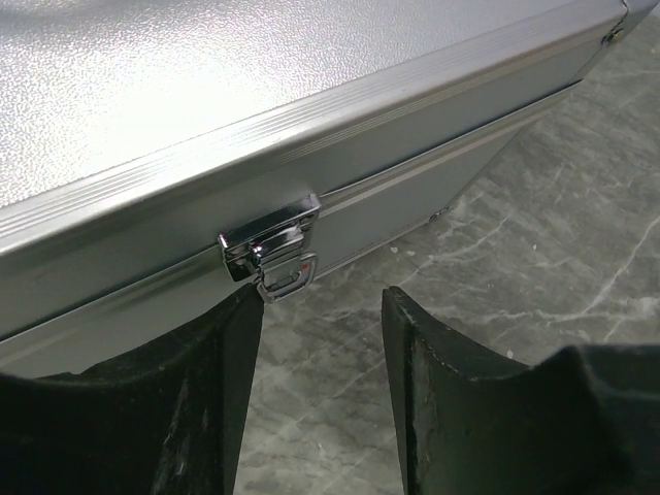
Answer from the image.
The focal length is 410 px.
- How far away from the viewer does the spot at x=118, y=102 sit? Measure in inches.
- Around 3.2 in.
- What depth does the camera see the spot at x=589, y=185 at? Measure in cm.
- I'd say 29.4 cm.
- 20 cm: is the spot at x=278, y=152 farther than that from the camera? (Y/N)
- N
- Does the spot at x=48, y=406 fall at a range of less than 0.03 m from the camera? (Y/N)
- N
